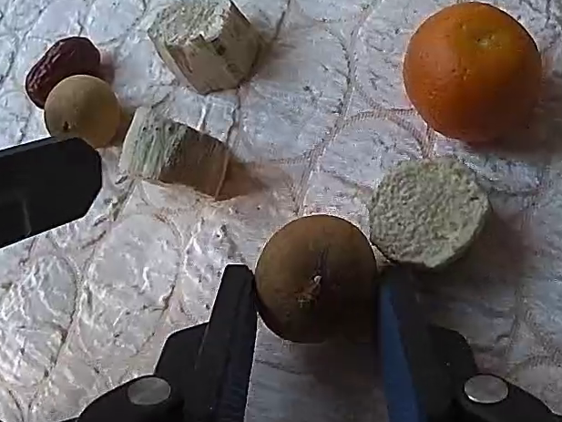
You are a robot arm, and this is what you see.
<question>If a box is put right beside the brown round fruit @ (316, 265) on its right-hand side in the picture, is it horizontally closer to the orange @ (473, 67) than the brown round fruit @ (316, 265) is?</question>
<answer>yes</answer>
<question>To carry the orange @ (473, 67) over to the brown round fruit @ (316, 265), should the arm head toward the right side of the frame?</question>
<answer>no</answer>
